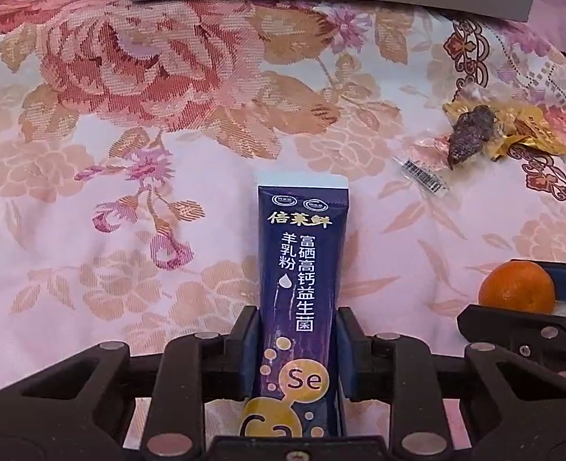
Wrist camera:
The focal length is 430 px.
<question>14cm — is the flowery bed cover at (61, 174) closer than that to the camera? Answer in JSON.</question>
<answer>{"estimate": false}</answer>
<question>How much farther into the scene does point (254, 170) lie than point (15, 305) (centimeters)? Answer in JSON.</question>
<answer>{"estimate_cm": 8.2}</answer>
<question>Can you tell how far the long blue packet at (302, 273) is from the camera (centimeters)? Answer in JSON.</question>
<answer>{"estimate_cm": 15.6}</answer>
